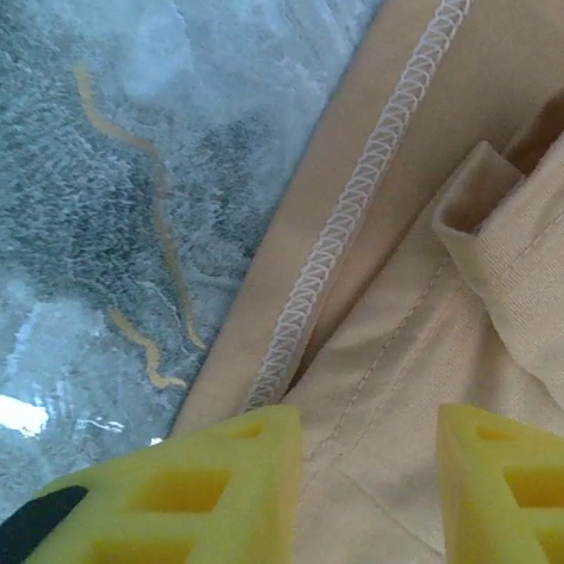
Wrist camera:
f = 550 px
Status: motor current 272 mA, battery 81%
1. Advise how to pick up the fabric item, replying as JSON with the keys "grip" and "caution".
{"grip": "pinch a raised fold between the fingertips and lift slowly", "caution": "avoid snagging the stitching"}
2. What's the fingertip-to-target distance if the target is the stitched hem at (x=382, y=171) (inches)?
2.0 inches.
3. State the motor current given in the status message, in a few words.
272 mA
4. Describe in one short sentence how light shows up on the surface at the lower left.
Bright white glare reflects off the glossy surface there.
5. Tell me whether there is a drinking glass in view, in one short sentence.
No, there is no drinking glass in view.
